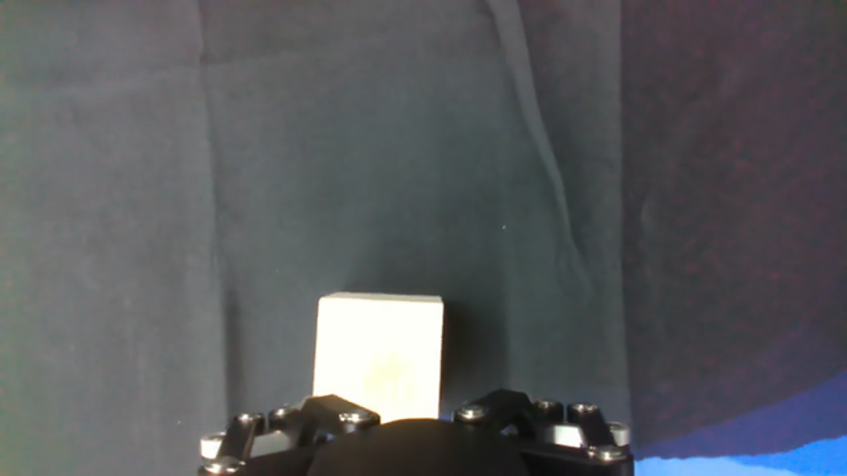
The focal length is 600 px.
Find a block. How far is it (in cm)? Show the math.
Location: (380, 329)
Edge pixels: (315, 355), (440, 361)
Span in the image = √((440 - 315)² + (361 - 355)²) = 125 px
Real span ≈ 5.8 cm
Depth = focal length · real span / span in the image = 600 · 5.8 / 125 = 27.8 cm
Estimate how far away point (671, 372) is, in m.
0.335
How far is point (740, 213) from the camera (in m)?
0.339
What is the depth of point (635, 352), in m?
0.336
